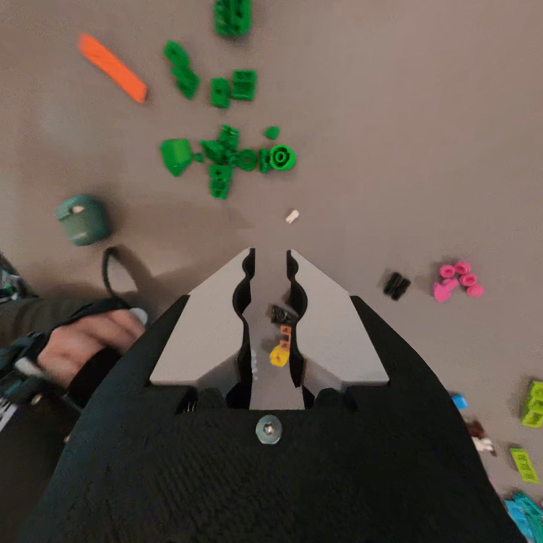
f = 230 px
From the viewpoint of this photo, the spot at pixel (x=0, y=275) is 164.4 cm away.
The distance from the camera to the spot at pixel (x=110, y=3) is 18.9 cm.
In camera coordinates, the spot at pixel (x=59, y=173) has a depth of 27.3 cm.
